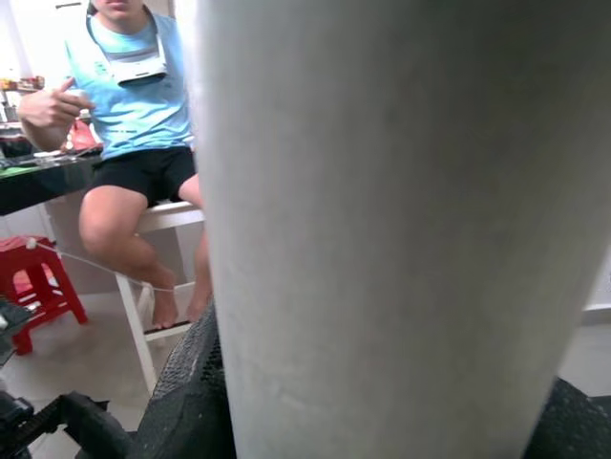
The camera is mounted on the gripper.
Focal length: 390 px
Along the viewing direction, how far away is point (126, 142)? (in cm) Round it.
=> About 112 cm
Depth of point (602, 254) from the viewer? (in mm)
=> About 51 mm
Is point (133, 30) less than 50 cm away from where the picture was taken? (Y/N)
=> N
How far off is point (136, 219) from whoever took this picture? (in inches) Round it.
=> About 41 in
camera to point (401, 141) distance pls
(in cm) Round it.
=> About 4 cm
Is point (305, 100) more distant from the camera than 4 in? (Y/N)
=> N
